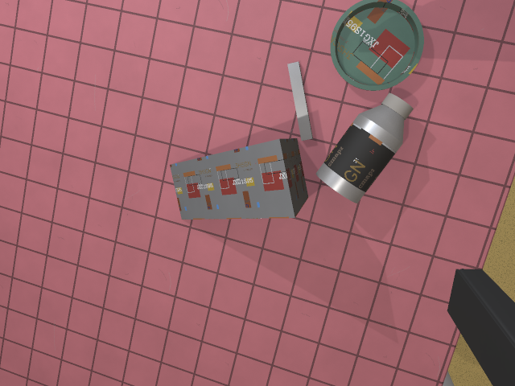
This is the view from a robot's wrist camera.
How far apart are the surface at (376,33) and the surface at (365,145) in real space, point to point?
about 5 inches
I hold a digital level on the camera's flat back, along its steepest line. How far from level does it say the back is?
about 14 degrees
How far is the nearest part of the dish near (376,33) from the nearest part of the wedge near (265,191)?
about 3 inches
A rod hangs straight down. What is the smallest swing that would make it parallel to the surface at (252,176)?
about 50 degrees
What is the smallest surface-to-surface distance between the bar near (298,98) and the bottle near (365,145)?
about 1 inch
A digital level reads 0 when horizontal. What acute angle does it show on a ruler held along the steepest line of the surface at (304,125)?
about 1 degree
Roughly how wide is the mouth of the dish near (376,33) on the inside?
about 3 inches
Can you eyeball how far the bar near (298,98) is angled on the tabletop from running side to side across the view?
about 79 degrees
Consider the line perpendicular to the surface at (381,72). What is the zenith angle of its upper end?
about 0 degrees
